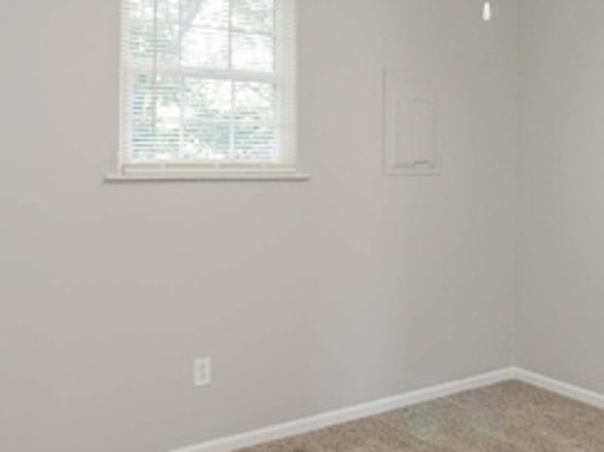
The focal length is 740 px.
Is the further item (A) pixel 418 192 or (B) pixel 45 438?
(A) pixel 418 192

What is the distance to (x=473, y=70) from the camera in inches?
164

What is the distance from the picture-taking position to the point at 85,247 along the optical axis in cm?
328

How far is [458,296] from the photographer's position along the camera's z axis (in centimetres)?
421

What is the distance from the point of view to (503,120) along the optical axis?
4288 millimetres

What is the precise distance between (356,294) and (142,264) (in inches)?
42.4

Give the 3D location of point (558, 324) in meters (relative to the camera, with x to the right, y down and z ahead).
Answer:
(1.47, 0.57, 4.12)

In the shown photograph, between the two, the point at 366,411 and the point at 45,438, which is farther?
the point at 366,411

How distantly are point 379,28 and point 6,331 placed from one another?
2.14 m

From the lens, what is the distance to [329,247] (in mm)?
3803

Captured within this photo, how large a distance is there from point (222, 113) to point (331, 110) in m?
0.56

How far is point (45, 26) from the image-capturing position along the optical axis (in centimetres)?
314

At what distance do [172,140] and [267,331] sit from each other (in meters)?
0.98

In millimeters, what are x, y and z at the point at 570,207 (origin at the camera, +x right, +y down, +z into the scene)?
(1514, -99, 4004)

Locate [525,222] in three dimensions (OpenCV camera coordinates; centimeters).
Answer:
(135, -2, 432)

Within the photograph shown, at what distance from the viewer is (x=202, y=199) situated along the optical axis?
3481 millimetres

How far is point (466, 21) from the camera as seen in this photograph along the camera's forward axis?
4101 mm

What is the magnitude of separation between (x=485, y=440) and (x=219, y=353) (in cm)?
128

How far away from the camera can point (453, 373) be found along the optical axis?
4.23m

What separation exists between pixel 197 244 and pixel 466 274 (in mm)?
1573

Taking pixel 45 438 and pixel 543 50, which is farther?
pixel 543 50
